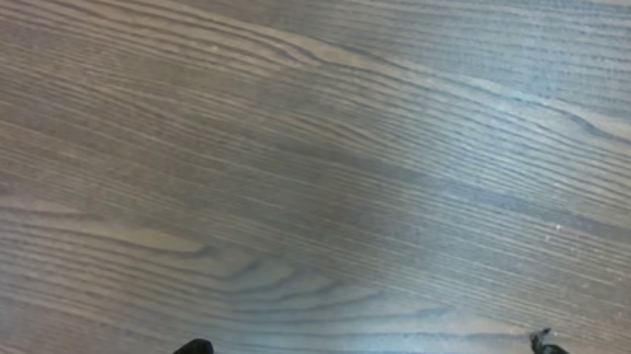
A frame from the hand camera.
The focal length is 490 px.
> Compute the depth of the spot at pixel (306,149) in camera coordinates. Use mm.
355 mm
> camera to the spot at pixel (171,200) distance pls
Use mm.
374 mm
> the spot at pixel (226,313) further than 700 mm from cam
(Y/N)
N
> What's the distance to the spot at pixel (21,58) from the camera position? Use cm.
38.0 cm
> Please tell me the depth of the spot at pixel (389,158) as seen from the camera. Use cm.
34.6 cm
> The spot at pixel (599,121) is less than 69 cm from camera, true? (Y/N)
Y
